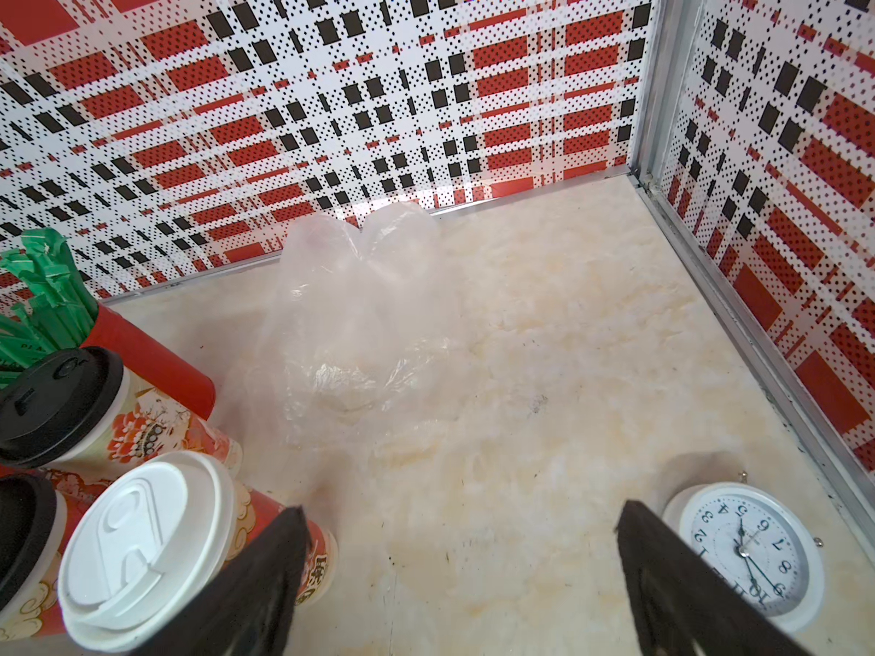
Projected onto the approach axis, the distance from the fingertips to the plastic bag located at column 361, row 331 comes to 0.360m.
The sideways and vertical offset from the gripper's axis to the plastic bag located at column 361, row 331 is 0.124m to the left and 0.135m down.
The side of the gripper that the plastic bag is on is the left.
